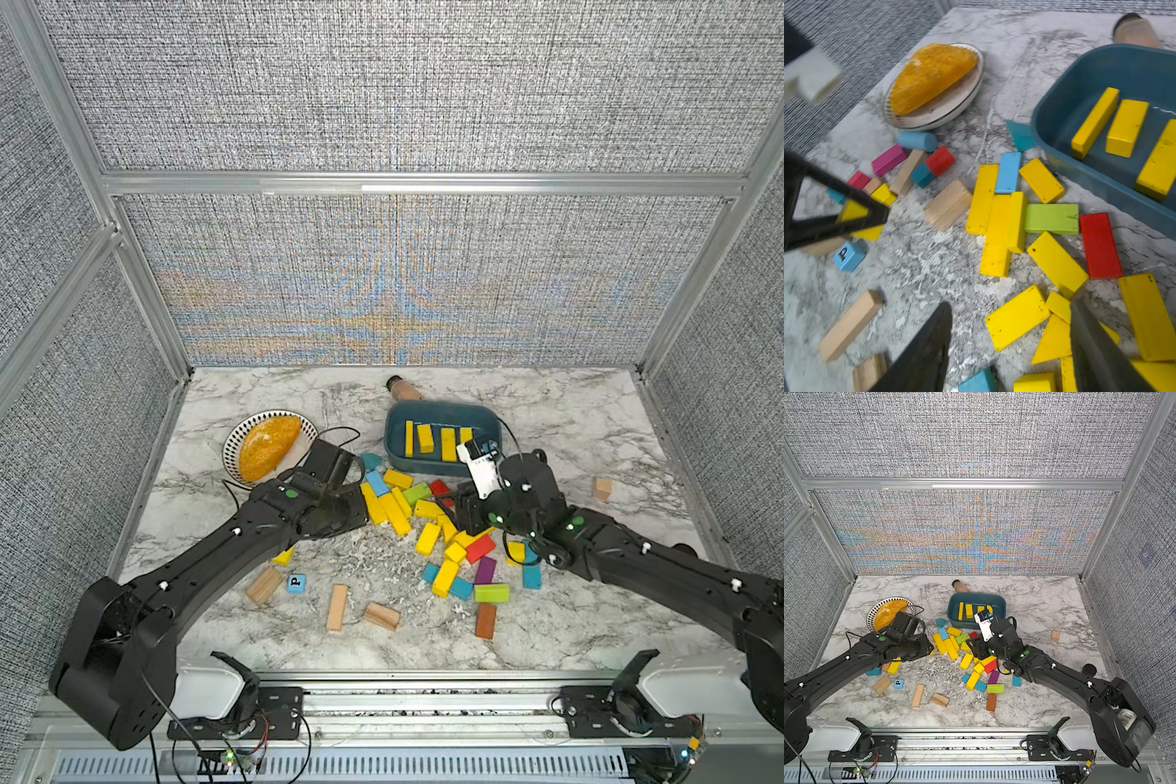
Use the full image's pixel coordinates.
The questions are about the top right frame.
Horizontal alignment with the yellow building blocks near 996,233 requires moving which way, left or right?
Left, no doubt.

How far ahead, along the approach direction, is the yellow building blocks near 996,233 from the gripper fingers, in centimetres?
The yellow building blocks near 996,233 is 14.8 centimeters ahead.

